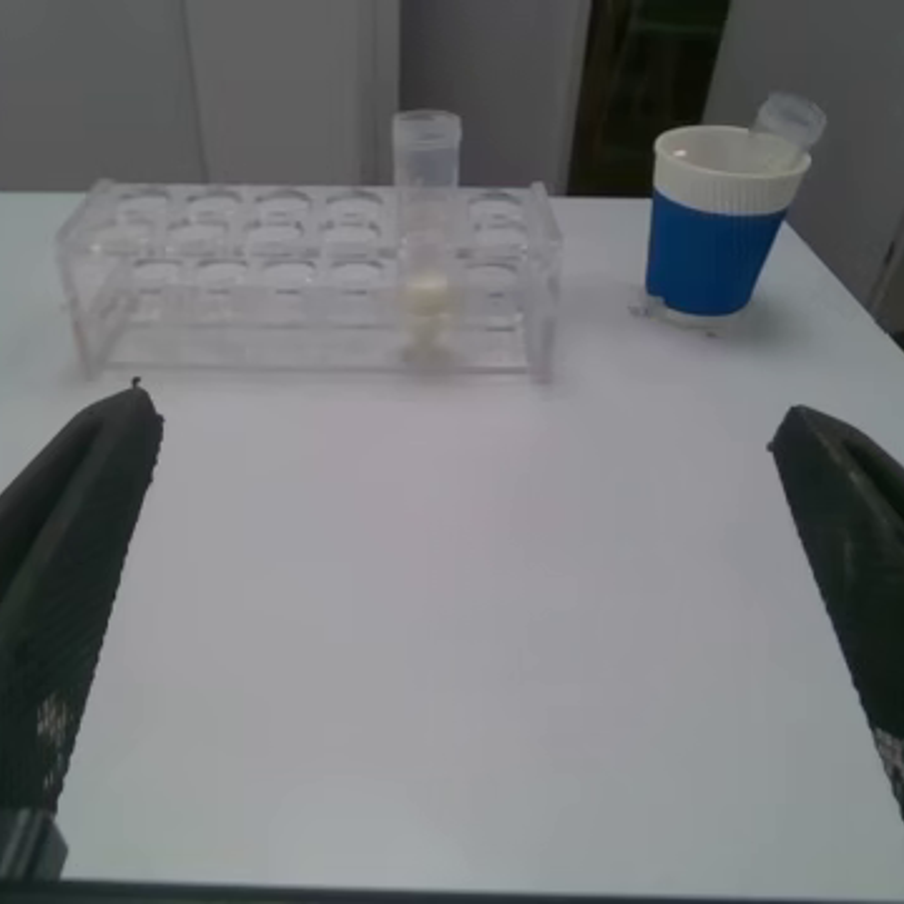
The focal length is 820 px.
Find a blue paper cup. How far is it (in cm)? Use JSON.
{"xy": [696, 285], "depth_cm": 44.2}
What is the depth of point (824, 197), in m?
1.497
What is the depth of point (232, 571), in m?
0.314
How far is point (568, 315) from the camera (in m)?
0.466
